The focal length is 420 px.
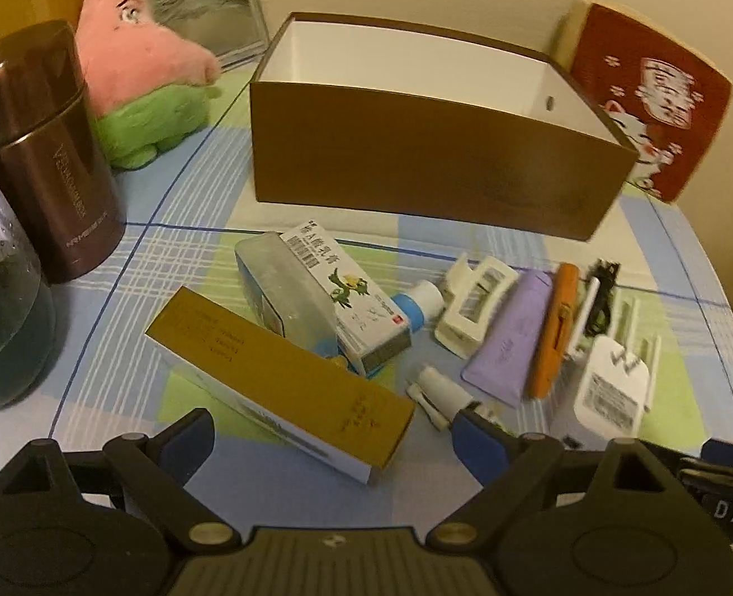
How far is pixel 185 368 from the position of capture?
0.679 ft

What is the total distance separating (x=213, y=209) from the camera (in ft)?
1.13

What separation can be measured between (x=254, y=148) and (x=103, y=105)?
0.506 feet

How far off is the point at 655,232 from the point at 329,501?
492 mm

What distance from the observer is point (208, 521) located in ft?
0.20

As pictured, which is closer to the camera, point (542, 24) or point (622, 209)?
point (622, 209)

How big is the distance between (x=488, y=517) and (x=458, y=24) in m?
0.72

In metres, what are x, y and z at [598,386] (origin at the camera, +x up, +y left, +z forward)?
(-0.058, -0.159, 0.247)

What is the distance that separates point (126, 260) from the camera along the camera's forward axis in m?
0.30

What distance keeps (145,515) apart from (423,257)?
0.30 metres

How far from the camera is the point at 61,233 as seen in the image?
24.3cm

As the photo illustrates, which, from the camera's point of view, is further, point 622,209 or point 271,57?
point 622,209

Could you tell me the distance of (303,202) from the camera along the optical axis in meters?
0.36

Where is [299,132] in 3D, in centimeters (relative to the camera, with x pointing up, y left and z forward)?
(12.8, 5.0, 29.9)

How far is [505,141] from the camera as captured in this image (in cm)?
30.2

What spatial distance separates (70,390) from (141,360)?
56 millimetres

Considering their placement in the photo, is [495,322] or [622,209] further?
[622,209]

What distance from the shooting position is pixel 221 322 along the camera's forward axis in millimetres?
200

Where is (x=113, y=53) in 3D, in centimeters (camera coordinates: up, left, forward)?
(22.6, 22.2, 27.7)

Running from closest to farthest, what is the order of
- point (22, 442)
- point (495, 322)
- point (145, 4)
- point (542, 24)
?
point (22, 442), point (495, 322), point (145, 4), point (542, 24)

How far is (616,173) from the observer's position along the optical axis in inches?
12.58

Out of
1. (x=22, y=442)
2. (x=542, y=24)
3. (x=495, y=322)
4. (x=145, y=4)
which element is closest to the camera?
(x=22, y=442)

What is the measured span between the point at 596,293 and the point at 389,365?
19.3cm
